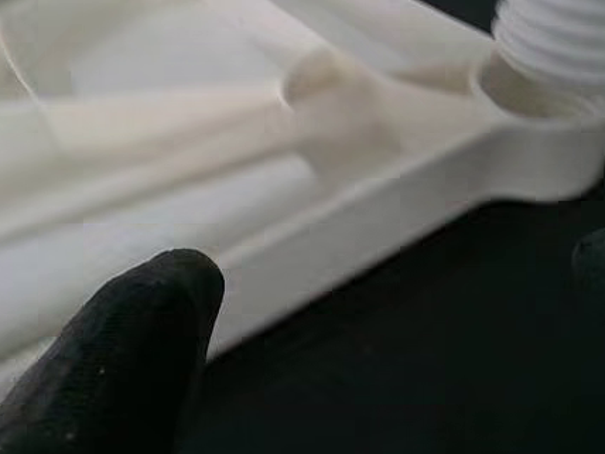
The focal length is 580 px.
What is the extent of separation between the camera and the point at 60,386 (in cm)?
6.6

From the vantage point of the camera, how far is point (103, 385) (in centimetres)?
6.8

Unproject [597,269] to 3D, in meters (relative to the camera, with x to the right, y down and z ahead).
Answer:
(0.046, 0.007, 0.086)

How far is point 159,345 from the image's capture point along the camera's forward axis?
7.8 cm

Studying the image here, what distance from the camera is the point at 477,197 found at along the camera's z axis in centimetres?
18.9

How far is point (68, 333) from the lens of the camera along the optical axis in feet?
0.247

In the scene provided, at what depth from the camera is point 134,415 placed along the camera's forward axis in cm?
7.2

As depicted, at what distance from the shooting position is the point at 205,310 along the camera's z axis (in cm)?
9.3

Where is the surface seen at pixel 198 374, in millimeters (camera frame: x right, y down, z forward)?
(-16, 23, 94)

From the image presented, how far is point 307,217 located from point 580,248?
0.252ft

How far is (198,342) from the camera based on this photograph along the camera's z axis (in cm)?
9.0

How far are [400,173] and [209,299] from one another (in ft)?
0.276

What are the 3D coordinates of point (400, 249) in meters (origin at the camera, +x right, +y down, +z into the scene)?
(0.033, 0.008, 0.188)

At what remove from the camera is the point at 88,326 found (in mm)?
74
